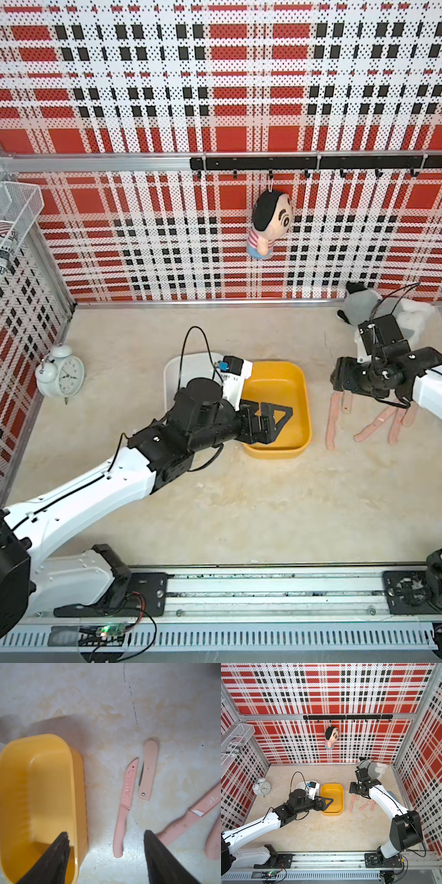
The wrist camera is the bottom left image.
Prompt: What's the approach distance from the fingertips to the yellow box near <44, 786>, in centimetres? Leave out the unit.
Response: 17.9

Prompt: Looking at the image, is the yellow box near <44, 786> situated on the gripper's left or right?
Response: left

